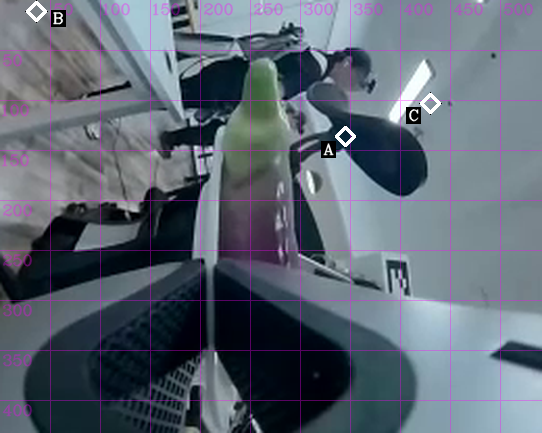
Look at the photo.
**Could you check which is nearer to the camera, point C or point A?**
point A

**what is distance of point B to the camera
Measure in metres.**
0.72 m

